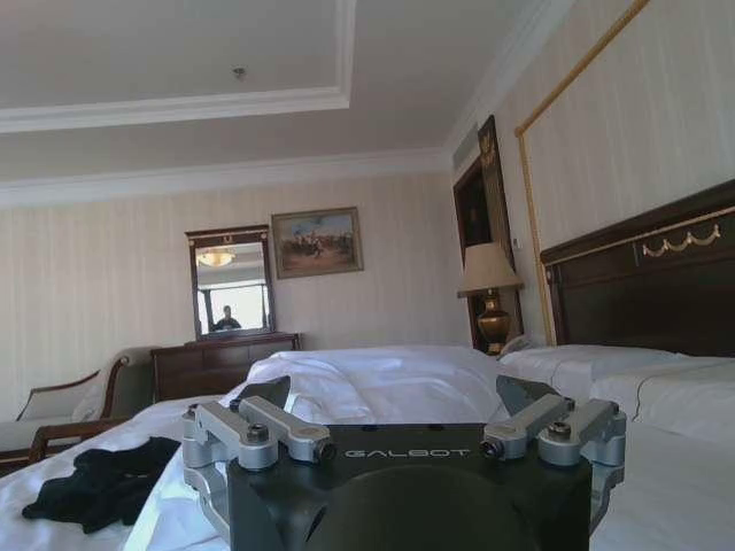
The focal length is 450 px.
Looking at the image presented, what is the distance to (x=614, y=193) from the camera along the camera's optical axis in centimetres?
196.9

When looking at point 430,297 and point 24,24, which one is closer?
point 24,24

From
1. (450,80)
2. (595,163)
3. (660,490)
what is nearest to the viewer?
(660,490)

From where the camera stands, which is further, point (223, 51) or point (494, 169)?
point (494, 169)

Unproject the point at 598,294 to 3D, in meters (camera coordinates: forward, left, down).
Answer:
(2.087, -1.063, 0.058)

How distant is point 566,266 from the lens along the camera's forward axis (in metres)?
2.348

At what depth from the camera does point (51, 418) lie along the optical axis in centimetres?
364.1

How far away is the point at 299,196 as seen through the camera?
4.296m

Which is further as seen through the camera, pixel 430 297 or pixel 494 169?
pixel 430 297

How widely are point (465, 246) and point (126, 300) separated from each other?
3.140 meters

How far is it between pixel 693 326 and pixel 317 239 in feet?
10.476

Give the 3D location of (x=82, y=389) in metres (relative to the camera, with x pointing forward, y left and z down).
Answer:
(3.885, 2.484, 0.932)

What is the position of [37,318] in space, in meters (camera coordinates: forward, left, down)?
(4.011, 2.966, 0.326)

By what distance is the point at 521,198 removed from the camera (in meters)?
2.910

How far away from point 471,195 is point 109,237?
3.340m

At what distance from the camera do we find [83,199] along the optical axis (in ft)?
13.594

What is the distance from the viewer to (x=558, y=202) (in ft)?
8.059

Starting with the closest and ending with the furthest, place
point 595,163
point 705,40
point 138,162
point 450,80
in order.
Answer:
point 705,40, point 595,163, point 450,80, point 138,162

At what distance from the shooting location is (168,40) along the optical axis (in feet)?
8.506

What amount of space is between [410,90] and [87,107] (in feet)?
7.545

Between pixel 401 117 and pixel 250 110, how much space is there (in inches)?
47.05

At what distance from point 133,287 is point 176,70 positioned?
6.792ft

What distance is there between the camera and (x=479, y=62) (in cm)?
298.7
